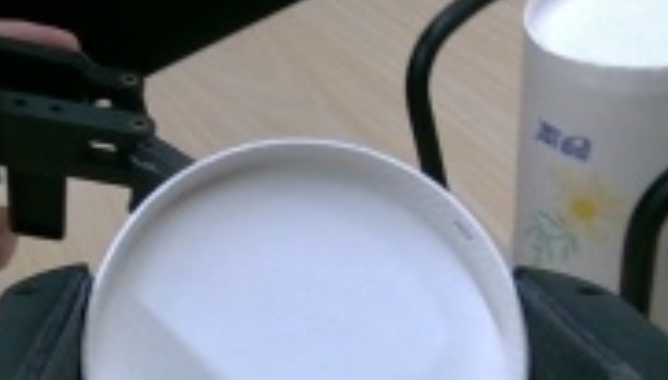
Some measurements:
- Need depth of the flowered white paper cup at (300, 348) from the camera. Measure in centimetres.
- 8.9 cm
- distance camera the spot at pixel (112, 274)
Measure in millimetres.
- 89 mm
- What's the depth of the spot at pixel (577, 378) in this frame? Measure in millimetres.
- 86 mm
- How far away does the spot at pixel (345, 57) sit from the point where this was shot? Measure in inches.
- 18.5 in
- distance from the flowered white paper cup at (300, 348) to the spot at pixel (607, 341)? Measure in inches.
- 1.3 in
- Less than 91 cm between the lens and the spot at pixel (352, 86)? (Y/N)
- Y
